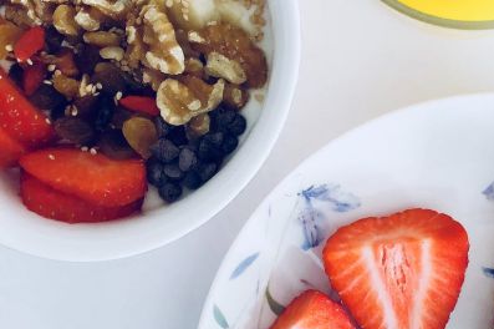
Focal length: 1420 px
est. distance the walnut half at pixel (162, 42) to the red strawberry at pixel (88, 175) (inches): 1.7
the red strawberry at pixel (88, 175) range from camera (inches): 16.0
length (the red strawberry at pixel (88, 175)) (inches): 1.5
